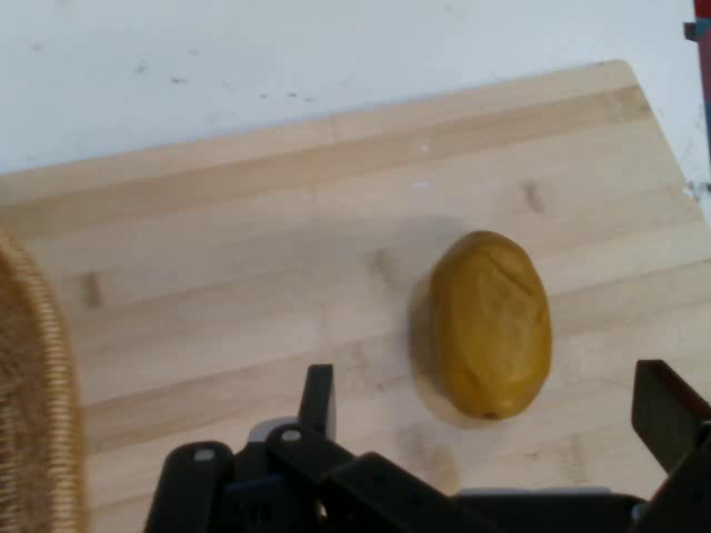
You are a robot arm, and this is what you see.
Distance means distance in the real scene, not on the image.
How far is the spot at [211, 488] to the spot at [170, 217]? Estimated: 28.5cm.
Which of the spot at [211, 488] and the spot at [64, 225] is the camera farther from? The spot at [64, 225] sits farther back.
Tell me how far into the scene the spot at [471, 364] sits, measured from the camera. Looks like 30.5cm.
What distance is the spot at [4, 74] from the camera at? The depth is 41.9cm.
